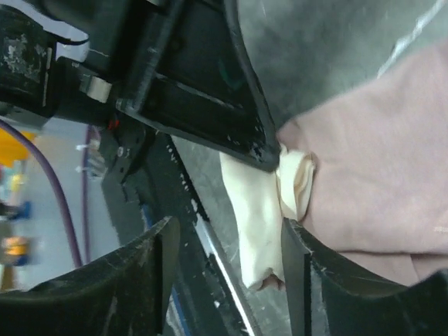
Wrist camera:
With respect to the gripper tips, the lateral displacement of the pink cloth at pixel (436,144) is 86 mm to the right.
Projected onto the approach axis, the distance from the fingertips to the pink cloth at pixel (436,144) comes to 20 mm.
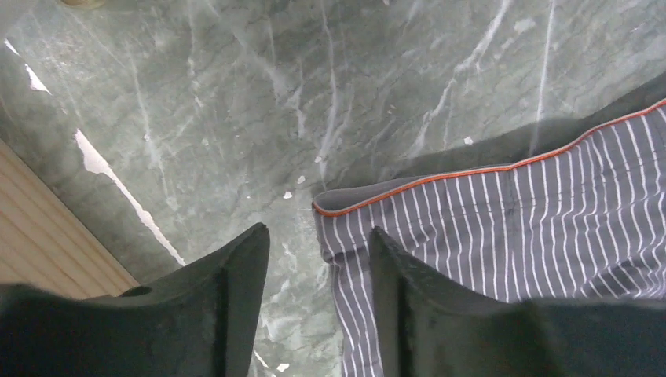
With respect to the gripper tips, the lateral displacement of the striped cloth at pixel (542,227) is 126 mm to the right.
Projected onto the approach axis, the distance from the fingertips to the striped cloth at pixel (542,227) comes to 25 mm.
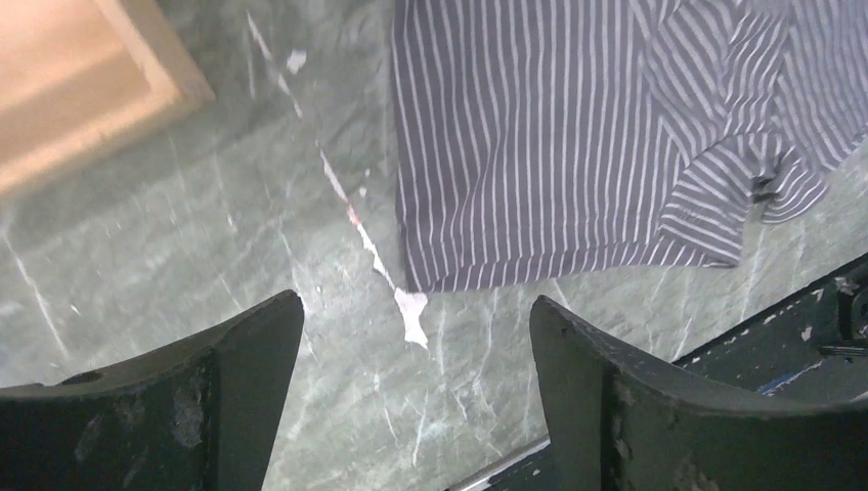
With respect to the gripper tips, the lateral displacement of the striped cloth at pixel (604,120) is 91 mm to the right.
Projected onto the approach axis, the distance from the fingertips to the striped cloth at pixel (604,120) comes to 110 mm.
